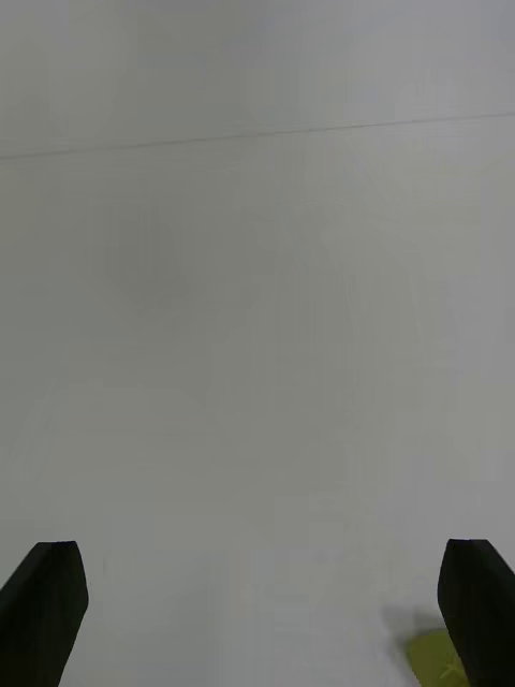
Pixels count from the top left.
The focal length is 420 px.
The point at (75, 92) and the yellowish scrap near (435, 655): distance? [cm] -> ~42.2cm
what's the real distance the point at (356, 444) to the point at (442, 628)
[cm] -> ~12.0cm
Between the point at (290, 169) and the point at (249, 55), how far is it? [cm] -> ~8.7cm
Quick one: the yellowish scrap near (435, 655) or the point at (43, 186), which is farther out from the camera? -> the point at (43, 186)
